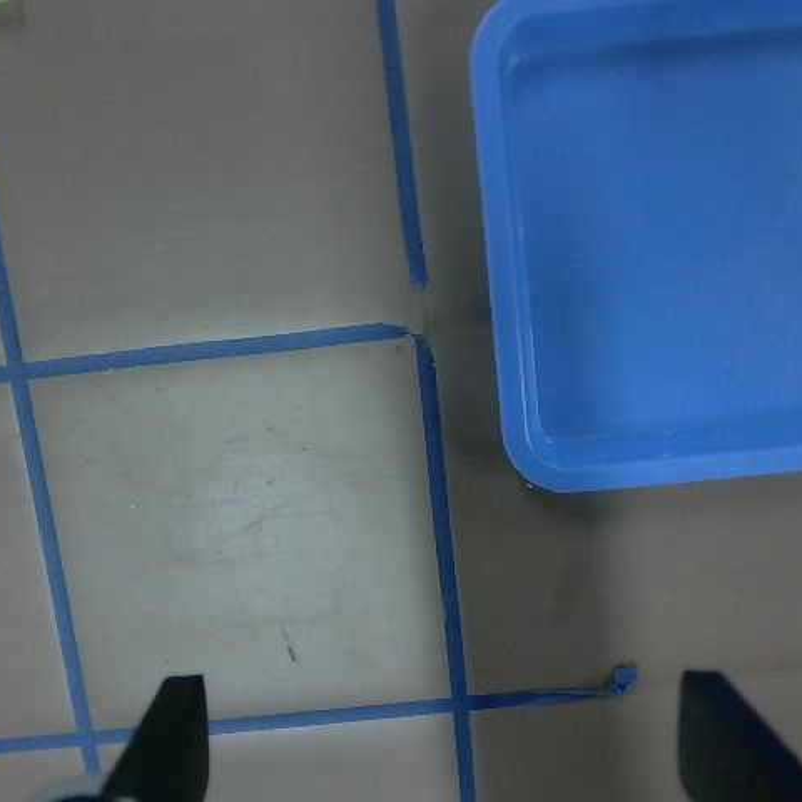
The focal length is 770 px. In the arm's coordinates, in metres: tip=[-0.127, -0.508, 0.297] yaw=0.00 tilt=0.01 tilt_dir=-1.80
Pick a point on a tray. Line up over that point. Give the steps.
Tray: pixel (700, 166)
Where the gripper would land: (413, 435)
Offset right in the image: about 0.164 m
Offset up in the image: about 0.151 m
Image right, in the arm's axes = (cos(yaw), sin(yaw)) = (cos(0.00), sin(0.00)) = (1.000, 0.000)
Image up, in the arm's axes = (-sin(yaw), cos(yaw)) = (0.000, 1.000)
Move = offset right * image right + offset up * image up = 0.164 * (1.000, 0.000) + 0.151 * (0.000, 1.000) = (0.164, 0.151) m
Goal = tip + move = (-0.127, -0.508) + (0.164, 0.151) = (0.037, -0.357) m
Distance to move = sqrt(0.164^2 + 0.151^2) = 0.223 m
Already lined up (within 0.02 m)? 0.223 >= 0.02, so no
